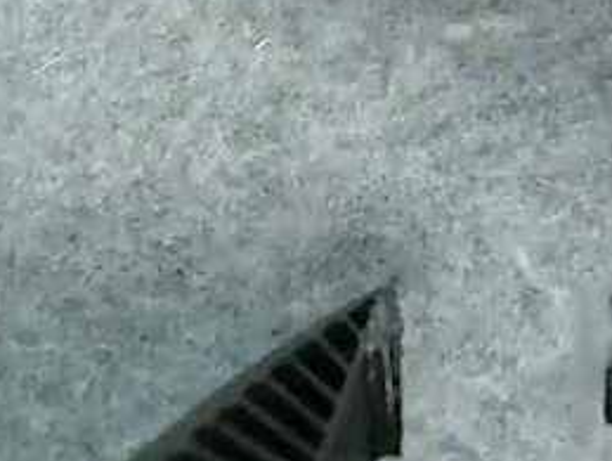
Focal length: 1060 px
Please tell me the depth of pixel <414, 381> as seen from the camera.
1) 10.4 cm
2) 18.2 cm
2
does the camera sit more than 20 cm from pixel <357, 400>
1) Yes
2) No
2
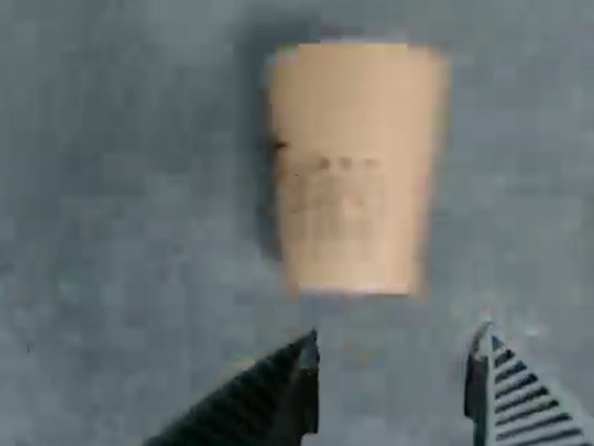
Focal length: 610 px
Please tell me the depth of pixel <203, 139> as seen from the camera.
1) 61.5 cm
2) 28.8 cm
2
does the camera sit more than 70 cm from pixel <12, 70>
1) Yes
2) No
2
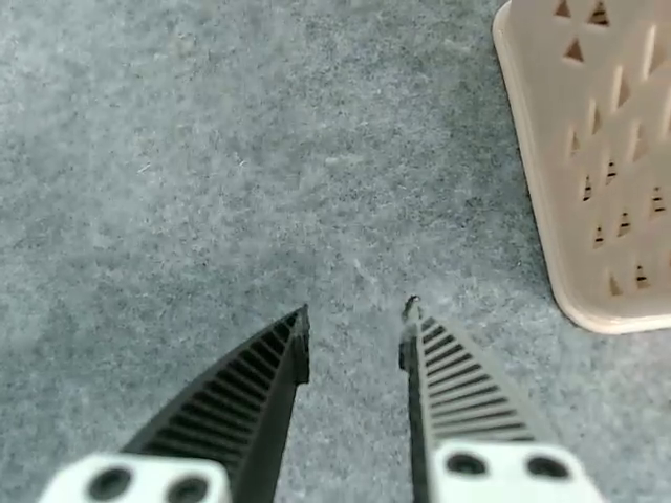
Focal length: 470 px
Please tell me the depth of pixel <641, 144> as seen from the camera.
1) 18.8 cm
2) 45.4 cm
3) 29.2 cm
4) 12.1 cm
4
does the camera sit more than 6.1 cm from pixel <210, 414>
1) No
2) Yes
2
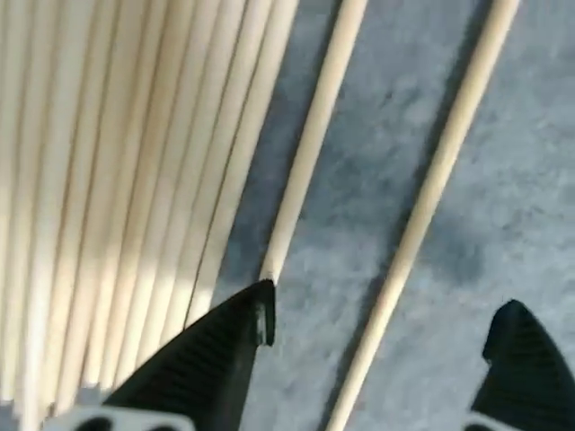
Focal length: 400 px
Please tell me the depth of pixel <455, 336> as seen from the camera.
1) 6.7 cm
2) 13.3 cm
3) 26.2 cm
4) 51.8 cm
2
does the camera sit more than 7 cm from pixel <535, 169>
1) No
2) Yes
2
